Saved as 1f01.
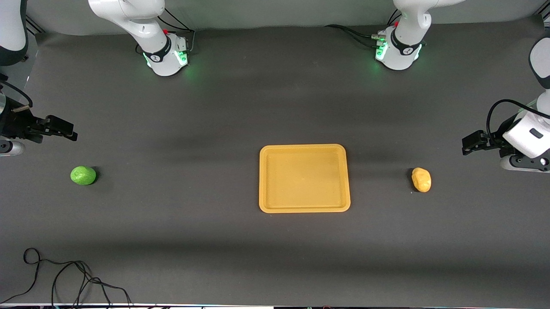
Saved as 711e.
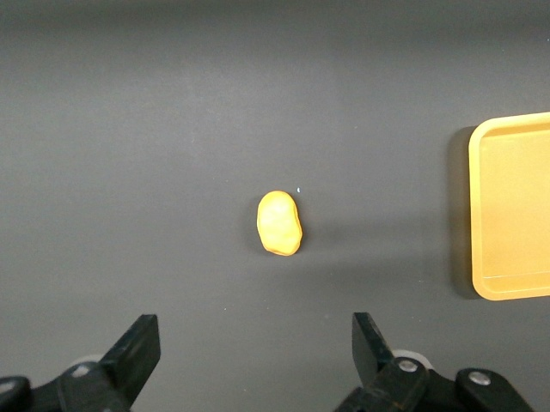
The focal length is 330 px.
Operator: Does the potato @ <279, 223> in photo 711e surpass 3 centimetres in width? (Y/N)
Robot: Y
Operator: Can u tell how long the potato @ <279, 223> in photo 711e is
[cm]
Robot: 9.1
